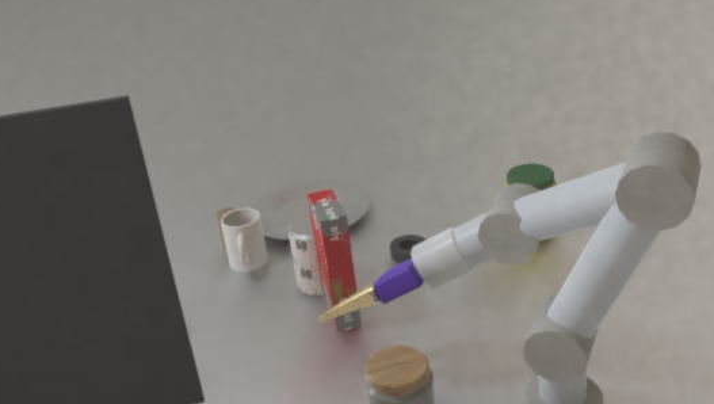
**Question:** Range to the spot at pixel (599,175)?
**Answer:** 87.7cm

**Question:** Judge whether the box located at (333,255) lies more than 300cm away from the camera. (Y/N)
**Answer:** N

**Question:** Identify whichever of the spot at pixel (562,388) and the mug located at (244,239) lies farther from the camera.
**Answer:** the mug located at (244,239)

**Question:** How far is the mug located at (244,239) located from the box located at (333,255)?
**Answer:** 25.7cm

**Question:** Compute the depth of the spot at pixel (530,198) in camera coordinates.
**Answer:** 97.1cm

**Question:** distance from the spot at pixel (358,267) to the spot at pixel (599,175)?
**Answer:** 56.9cm

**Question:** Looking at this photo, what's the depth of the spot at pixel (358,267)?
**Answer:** 137.0cm

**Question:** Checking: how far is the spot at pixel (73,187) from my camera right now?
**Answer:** 81.9cm

